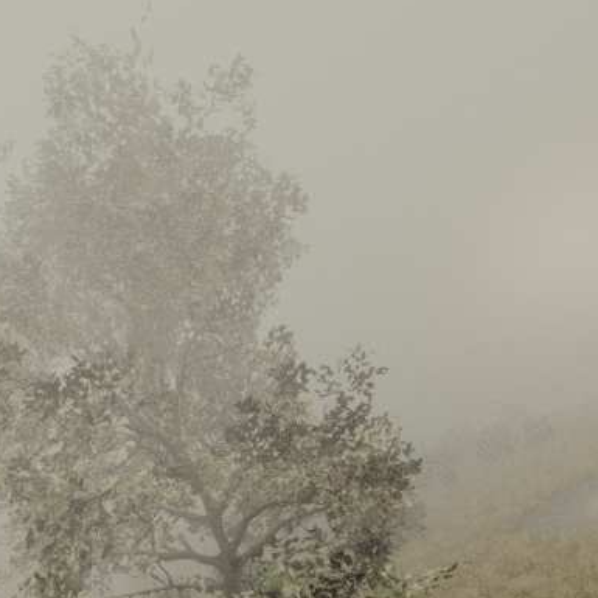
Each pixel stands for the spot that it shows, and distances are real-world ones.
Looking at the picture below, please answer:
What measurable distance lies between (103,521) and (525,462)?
2762cm

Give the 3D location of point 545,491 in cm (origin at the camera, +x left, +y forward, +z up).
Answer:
(-1045, 2234, -847)

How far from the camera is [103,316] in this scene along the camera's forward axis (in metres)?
15.0

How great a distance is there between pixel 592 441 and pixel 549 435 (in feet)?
19.1

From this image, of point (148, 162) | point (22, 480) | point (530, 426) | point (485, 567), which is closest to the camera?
point (22, 480)

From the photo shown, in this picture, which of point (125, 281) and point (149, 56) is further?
point (125, 281)

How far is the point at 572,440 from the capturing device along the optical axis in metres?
30.8

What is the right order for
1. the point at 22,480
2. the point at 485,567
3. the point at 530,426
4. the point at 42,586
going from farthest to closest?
1. the point at 530,426
2. the point at 485,567
3. the point at 22,480
4. the point at 42,586

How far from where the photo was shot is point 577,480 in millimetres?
23036

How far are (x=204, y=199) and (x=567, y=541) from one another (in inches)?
539

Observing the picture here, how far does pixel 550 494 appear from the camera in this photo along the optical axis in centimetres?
2174

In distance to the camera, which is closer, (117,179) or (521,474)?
(117,179)

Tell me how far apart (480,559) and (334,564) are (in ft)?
32.8

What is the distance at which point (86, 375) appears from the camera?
724 cm

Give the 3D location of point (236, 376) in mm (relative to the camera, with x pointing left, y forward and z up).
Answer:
(1981, 14784, -2394)

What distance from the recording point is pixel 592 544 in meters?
14.5

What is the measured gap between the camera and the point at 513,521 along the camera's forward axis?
63.9 feet

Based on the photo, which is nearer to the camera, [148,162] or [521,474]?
[148,162]

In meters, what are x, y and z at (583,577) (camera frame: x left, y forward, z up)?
(-6.45, 11.77, -6.48)
